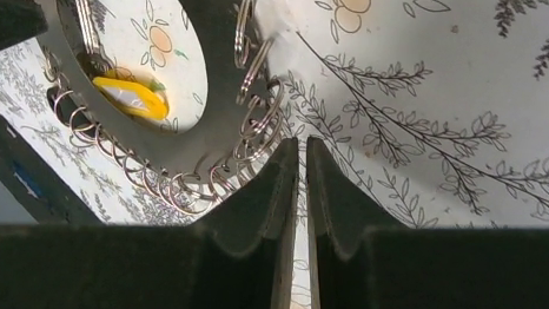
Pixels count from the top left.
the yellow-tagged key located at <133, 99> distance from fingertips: 10.4 cm
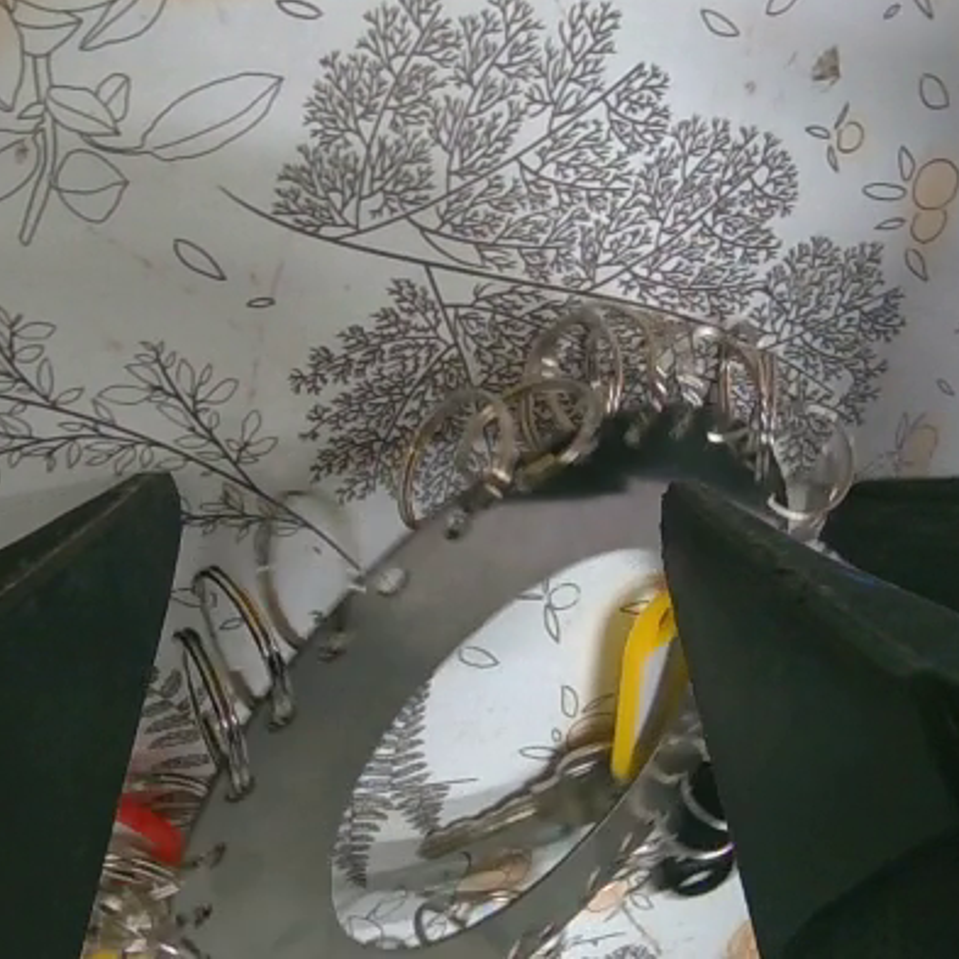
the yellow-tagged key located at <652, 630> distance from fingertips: 7.7 cm
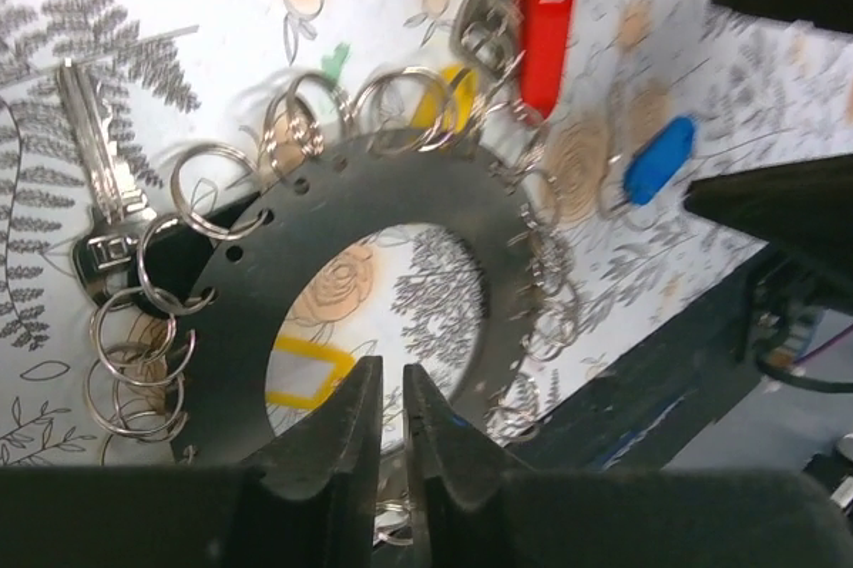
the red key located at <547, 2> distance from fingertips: 11.7 cm
